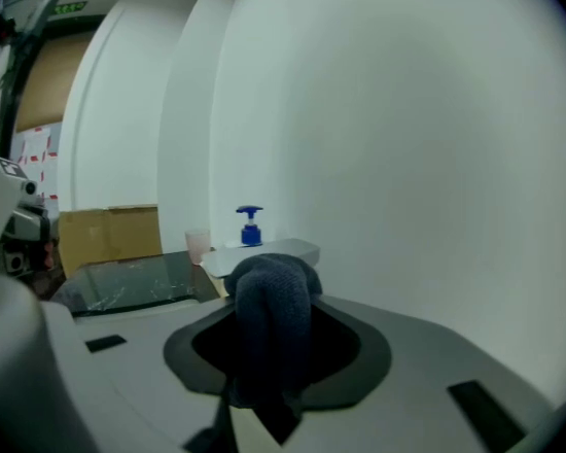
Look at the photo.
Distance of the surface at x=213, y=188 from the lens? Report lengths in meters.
0.550 meters

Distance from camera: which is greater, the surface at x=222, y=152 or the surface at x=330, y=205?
the surface at x=222, y=152

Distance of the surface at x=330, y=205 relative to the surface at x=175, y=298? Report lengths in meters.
0.356 meters

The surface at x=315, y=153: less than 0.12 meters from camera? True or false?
false

